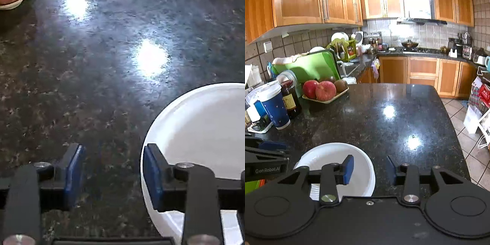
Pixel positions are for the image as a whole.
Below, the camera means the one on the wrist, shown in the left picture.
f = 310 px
- lens-to-point <65, 80> distance (millimeters): 332
- the smooth matt white plate @ <244, 136> depth (millimeters): 215
- real distance point <202, 237> to the smooth matt white plate @ <244, 136> (millimeters): 165
- point <100, 4> / point <65, 80> distance (millimeters): 144
- point <73, 70> depth (millimeters): 340
- measured depth of point <82, 48> (millimeters): 359
